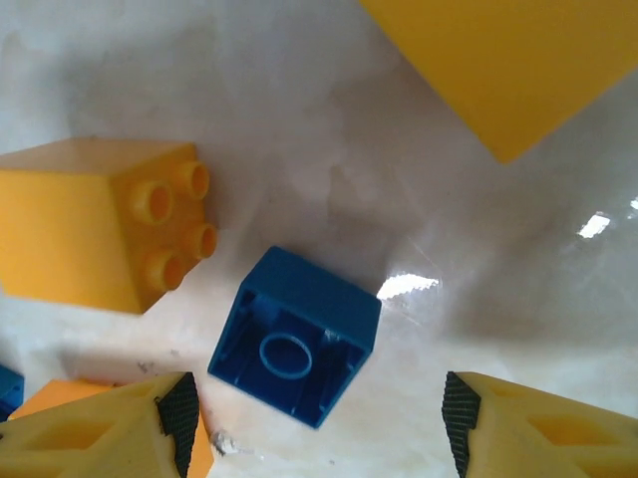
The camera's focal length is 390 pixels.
Going left to right through the image, is the hollow blue square brick at <300, 329> the first of the square orange-yellow brick at <105, 228> and the hollow blue square brick at <300, 329> you would count?
[A] no [B] yes
A

If this photo were mirrored horizontally, which would appear on the left, the smaller blue brick at <12, 382> or the hollow blue square brick at <300, 329>?
[A] the hollow blue square brick [B] the smaller blue brick
A

If you crop this photo from the bottom edge upward, is the hollow blue square brick at <300, 329> the last of the two to be cut away, compared with the square orange-yellow brick at <105, 228>?
[A] yes [B] no
B

If a cord tied at the lens exactly reached the square orange-yellow brick at <105, 228>, would it be too short for the smaller blue brick at <12, 382>?
[A] no [B] yes
B

